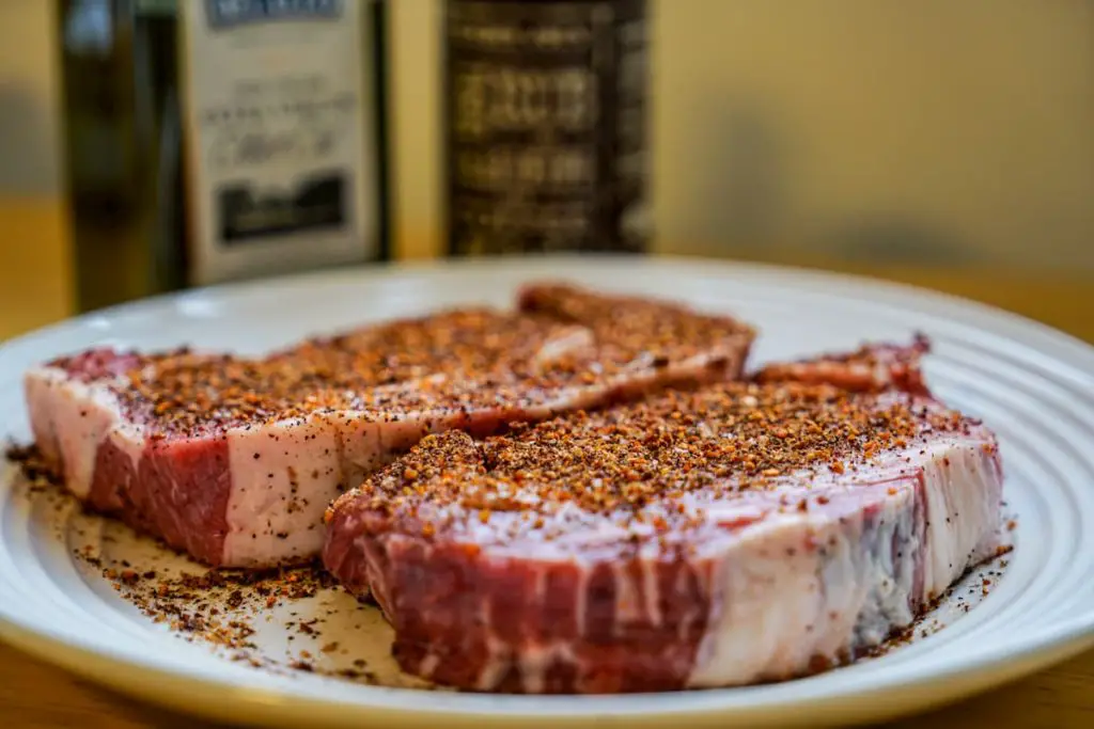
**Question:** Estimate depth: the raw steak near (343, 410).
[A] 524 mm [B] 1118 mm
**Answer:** A

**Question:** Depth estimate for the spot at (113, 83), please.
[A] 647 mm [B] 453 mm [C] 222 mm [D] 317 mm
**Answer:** A

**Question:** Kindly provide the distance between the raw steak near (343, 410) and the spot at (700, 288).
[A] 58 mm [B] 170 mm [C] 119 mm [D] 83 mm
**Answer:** B

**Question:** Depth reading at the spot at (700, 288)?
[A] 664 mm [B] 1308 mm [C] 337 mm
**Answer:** A

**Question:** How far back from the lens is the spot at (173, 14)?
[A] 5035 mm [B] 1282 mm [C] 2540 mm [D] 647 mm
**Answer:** D

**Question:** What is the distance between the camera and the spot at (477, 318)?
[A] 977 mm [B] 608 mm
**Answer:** B

